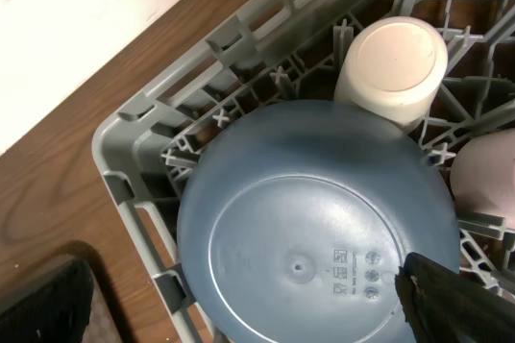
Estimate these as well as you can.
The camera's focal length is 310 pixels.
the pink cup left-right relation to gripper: right
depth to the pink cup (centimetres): 18
